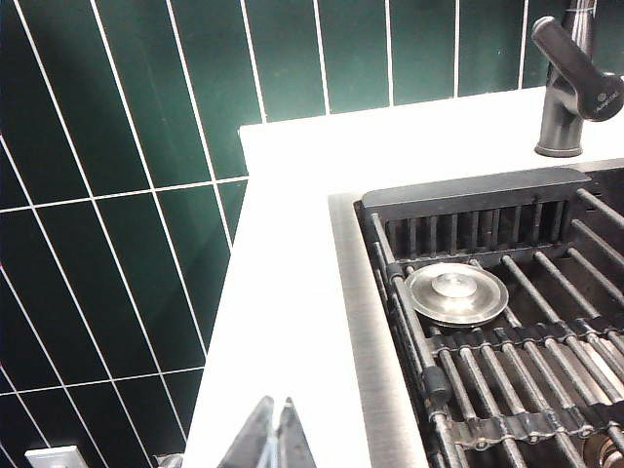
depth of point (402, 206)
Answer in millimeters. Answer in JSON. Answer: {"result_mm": 417}
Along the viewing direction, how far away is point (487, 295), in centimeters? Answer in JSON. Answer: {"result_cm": 37.3}
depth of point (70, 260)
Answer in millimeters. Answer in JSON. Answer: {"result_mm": 601}
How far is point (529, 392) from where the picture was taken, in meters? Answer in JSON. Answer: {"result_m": 0.297}
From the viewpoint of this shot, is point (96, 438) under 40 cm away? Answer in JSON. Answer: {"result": false}
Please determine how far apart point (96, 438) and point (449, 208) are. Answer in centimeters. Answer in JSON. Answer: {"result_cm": 70.7}
